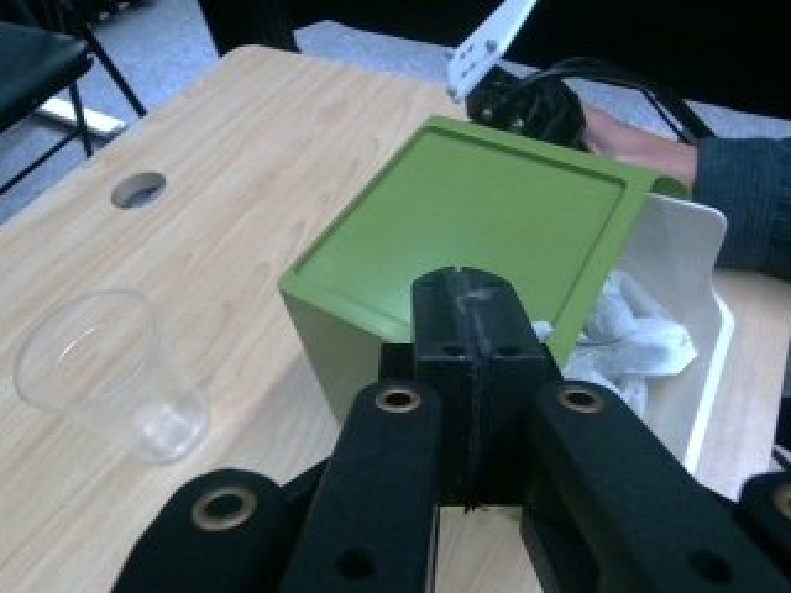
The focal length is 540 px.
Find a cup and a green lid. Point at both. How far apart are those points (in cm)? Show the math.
Cup: pixel (97, 376), depth: about 29.4 cm
Green lid: pixel (507, 203), depth: about 24.9 cm
Offset across the image: about 23.4 cm
Depth offset = 29.4 - 24.9 = 4.5 cm
Total distance = sqrt(offset across the image^2 + depth offset^2) = sqrt(23.4^2 + 4.5^2) = 23.8 cm
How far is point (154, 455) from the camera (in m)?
0.304
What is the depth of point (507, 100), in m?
0.309
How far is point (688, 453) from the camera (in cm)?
23.2
